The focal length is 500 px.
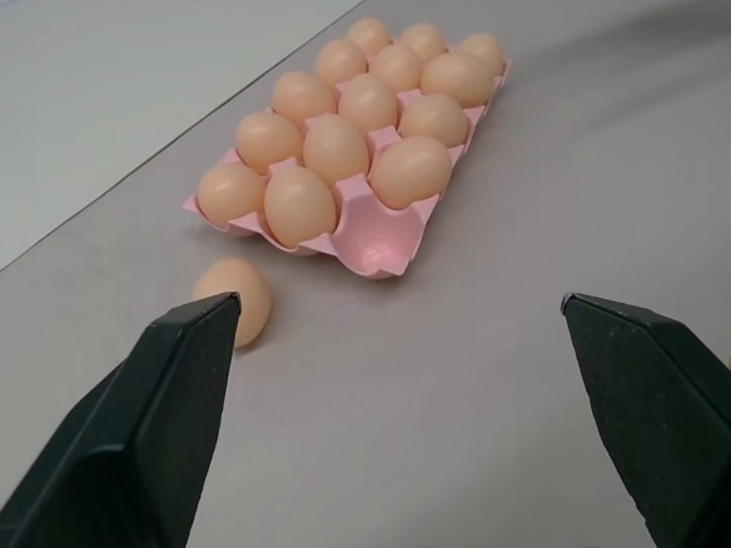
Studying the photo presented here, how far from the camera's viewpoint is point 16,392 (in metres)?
0.231

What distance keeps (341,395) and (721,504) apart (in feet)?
0.559

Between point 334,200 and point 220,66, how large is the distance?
241 mm

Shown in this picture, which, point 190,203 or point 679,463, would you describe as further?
point 190,203

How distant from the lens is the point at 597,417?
0.091 m

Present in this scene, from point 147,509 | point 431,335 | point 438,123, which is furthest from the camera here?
point 438,123

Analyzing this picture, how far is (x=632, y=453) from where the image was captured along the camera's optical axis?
8.0 cm

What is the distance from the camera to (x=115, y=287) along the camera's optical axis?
0.888 ft

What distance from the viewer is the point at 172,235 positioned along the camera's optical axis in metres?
0.296

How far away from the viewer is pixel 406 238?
0.264 m

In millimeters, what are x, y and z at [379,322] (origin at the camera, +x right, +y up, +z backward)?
(7, -24, -247)

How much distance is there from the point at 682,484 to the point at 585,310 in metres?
0.034

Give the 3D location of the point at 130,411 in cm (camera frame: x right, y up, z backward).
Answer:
(-2.9, -1.7, -6.0)

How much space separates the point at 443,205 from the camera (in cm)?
30.6

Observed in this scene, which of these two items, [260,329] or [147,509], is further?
[260,329]

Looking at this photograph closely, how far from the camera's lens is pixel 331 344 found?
239mm

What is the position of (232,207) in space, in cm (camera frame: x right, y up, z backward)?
(-7.2, 3.6, -26.3)

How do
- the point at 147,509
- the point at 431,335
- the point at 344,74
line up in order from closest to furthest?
the point at 147,509, the point at 431,335, the point at 344,74

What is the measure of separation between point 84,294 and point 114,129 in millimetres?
171

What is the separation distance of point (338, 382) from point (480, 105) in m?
0.206

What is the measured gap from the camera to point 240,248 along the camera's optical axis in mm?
287

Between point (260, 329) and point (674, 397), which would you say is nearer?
point (674, 397)

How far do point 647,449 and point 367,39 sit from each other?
36.1 centimetres
